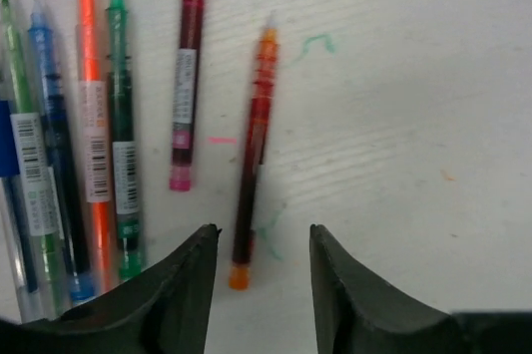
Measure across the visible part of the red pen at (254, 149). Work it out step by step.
Actual span ≈ 12.5 cm
Endpoints: (237, 289), (272, 14)
Span in pixels = √((272 - 237)² + (289 - 14)²) = 277 px
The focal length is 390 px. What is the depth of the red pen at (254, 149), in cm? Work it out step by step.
Distance = focal length · actual span / span in pixels = 390 · 12.5 / 277 = 17.6 cm
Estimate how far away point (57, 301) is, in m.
0.160
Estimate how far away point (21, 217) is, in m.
0.154
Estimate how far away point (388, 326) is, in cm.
6.2
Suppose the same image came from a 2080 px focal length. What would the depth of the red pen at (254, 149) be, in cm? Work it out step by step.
Distance = focal length · actual span / span in pixels = 2080 · 12.5 / 277 = 93.9 cm
